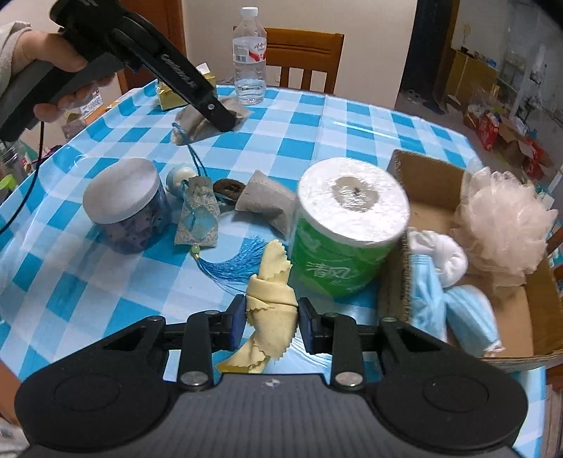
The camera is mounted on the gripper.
max dimension of the toilet roll at (350, 217): 13.0 cm
distance camera to the toilet roll at (350, 217): 19.0 cm
the yellow cloth at (270, 301) to the toilet roll at (350, 217) dist: 9.3 cm
more distant: the yellow cloth at (270, 301) or the white cloth at (448, 256): the white cloth
